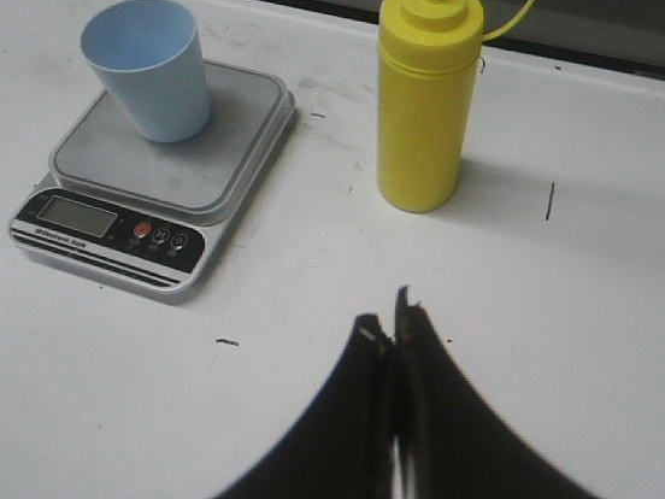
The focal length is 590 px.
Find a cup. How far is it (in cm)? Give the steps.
Location: (140, 46)
Edges: (131, 0), (158, 141)
Span in the image = sqrt((158 - 131)**2 + (141 - 0)**2) = 144 px
True span ~ 9.8 cm
Distance = focal length * true span / span in the image = 590 * 9.8 / 144 = 40.2 cm
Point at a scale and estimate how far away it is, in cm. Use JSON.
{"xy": [129, 212], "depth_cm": 42.9}
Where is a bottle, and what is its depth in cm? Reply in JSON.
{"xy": [431, 19], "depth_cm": 32.5}
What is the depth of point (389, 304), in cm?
41.4
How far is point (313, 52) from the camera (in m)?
0.565
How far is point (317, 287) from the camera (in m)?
0.420
